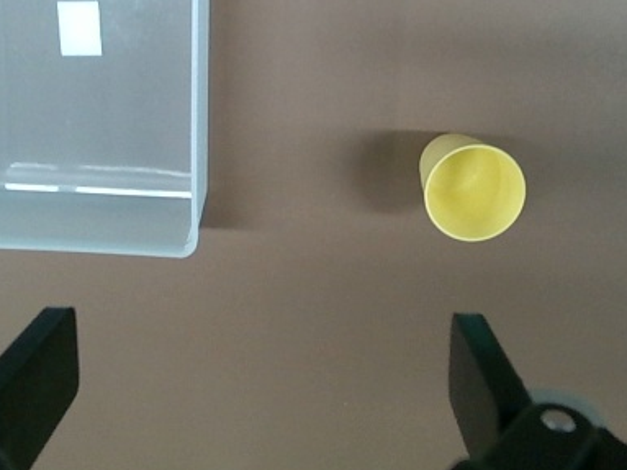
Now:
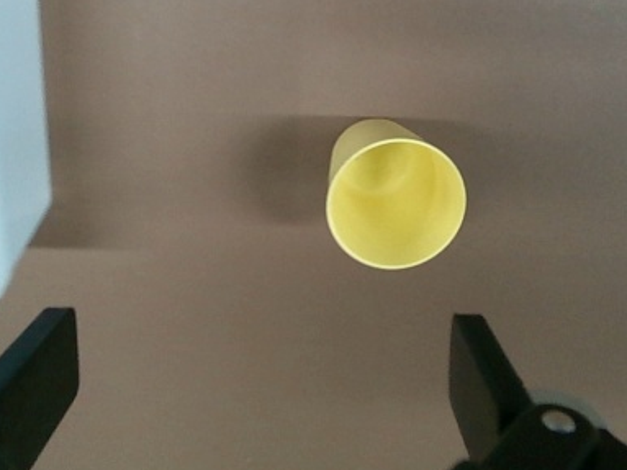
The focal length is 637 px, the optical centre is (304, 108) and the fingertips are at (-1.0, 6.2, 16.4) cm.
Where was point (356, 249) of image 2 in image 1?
[444, 227]
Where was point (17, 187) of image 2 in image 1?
[201, 176]
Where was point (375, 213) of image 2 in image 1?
[454, 205]
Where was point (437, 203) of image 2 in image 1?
[502, 195]
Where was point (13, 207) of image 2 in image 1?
[200, 190]
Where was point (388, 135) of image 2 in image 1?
[465, 144]
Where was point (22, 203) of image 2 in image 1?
[201, 188]
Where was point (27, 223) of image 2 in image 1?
[203, 204]
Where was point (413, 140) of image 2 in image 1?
[484, 145]
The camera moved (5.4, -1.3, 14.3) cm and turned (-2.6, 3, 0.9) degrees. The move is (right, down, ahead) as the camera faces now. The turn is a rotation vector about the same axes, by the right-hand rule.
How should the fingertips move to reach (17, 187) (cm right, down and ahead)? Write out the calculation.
Match in image 1: (201, 176)
Lens distortion: small
Without the rotation = (201, 176) rotated by (2.6, -3, -0.9) degrees = (168, 149)
Parallax in x = 168 - 17 = 151 px
Pixels from centre = 168 - 304 = -136 px
Depth = (focal length * move right - pixels from centre * move ahead) / parallax = (637 * 5.4 - (-136) * 14.3) / 151 = (3439.8 - (-1944.8)) / 151 = 5384.6 / 151 = 35.7 cm
Right of the camera ≈ -16.2 cm
Down from the camera ≈ 4.4 cm
From the fingertips = (right, down, depth) - fingertips = (-16.2, 4.4, 35.7) - (-1.0, 6.2, 16.4) = (-15.2, -1.8, 19.3) cm
Is that point where the fingertips would close? no
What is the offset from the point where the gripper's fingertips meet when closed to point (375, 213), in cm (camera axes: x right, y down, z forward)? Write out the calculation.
Match in image 1: (454, 205)
Lens distortion: small
Without the rotation = (454, 205) rotated by (2.6, -3, -0.9) degrees = (420, 173)
Parallax in x = 420 - 375 = 45 px
Pixels from centre = 420 - 304 = 116 px
Depth = (focal length * move right - pixels from centre * move ahead) / parallax = (637 * 5.4 - 116 * 14.3) / 45 = (3439.8 - 1658.8) / 45 = 1781 / 45 = 39.6 cm
Right of the camera = (x - centre x) * depth / focal length = (375 - 304) * 39.6 / 637 = 4.4 cm
Down from the camera = (y - centre y) * depth / focal length = (213 - 108) * 39.6 / 637 = 6.5 cm
From the fingertips = (right, down, depth) - fingertips = (4.4, 6.5, 39.6) - (-1.0, 6.2, 16.4) = (5.4, 0.3, 23.2) cm
Is that point where the fingertips would close? no
